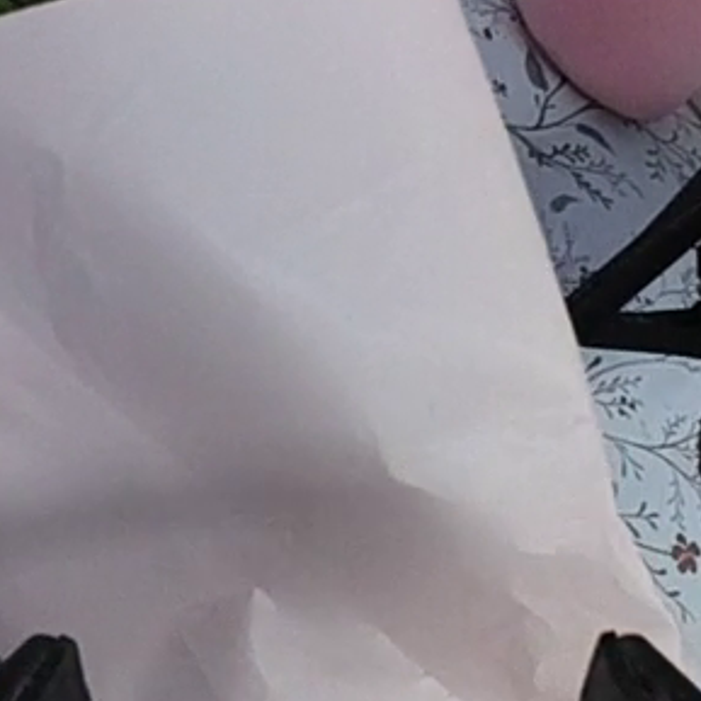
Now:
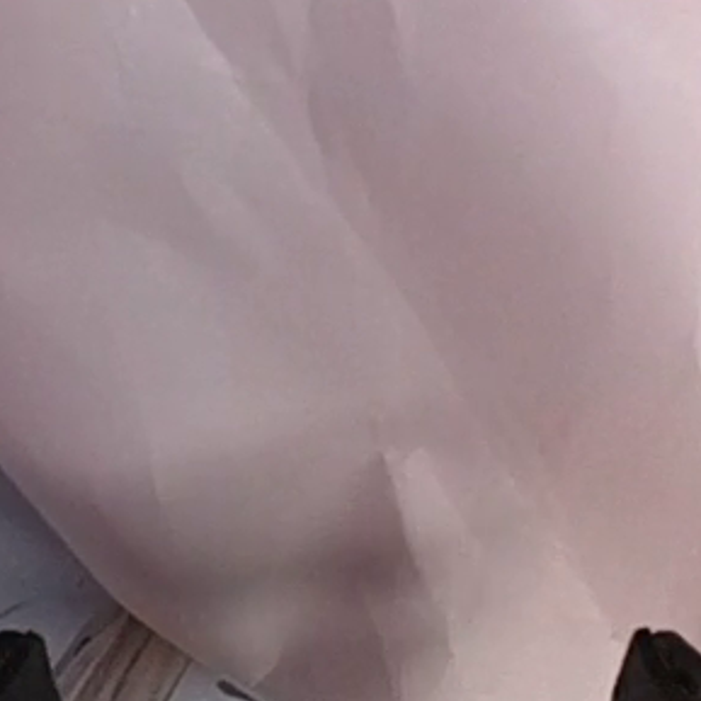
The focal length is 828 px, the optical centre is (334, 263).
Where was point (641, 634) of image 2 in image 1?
on the gripper
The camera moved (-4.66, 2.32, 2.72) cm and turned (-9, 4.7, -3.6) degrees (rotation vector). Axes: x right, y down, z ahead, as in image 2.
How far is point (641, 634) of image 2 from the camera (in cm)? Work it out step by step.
In image 1: it moves with the camera, so can't triangulate
Depth ~ 9.0 cm
